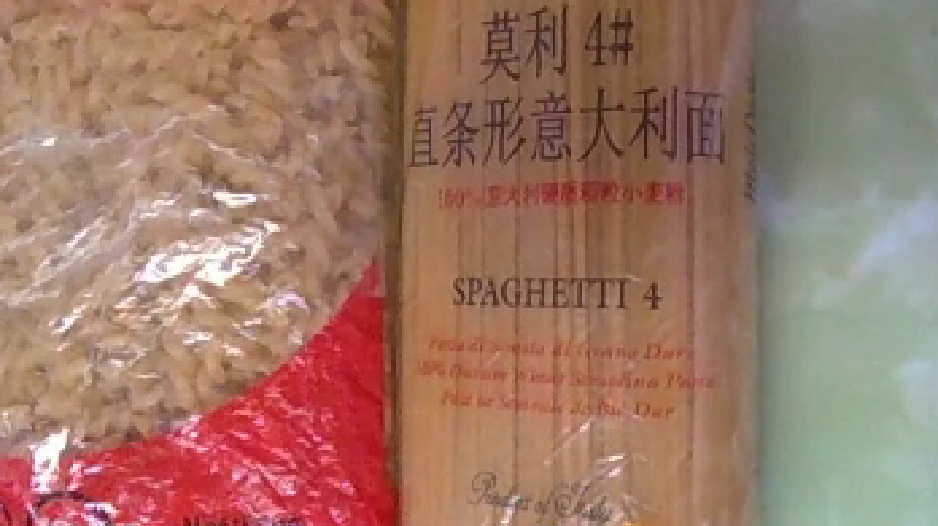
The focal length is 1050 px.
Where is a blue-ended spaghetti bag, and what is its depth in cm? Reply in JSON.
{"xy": [578, 209], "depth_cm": 20.9}
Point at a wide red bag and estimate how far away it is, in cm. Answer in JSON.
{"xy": [82, 182], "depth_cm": 23.0}
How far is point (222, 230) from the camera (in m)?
0.226
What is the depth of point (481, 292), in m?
0.217
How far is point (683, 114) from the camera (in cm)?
20.7
